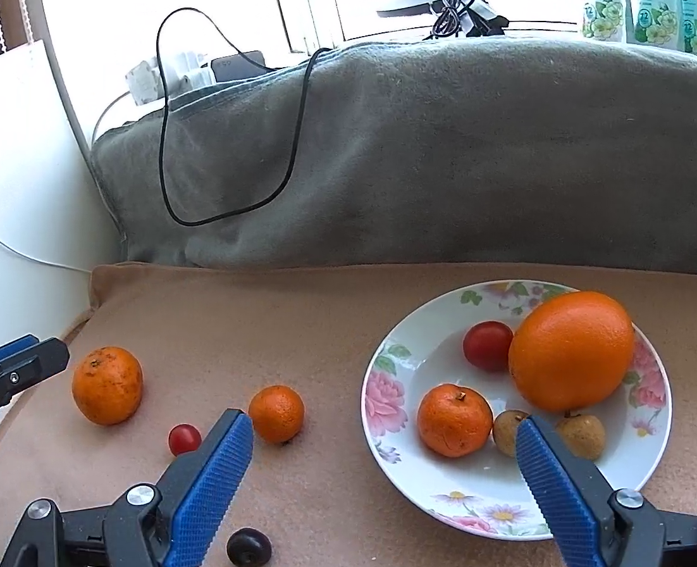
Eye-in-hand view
i need the depth for the surface at [578, 326]
Measure in centimeters. Round it. Tell me briefly.
About 17 cm from the camera.
Answer this for the image: the surface at [670, 125] closer to the camera than the surface at [598, 23]?
yes
Answer this for the image: the surface at [591, 73] closer to the camera than the surface at [379, 231]?
yes
What depth does the camera see the surface at [458, 193] at? Measure in centimeters. Round it. Tell me briefly.
About 27 cm.
The surface at [389, 192] closer than 56 cm to the lens?
yes
Tell me the distance between the surface at [598, 23] and the surface at [591, 73]. Measure in centimeters. Round it. Tell me briefly.
Estimated: 20 cm.
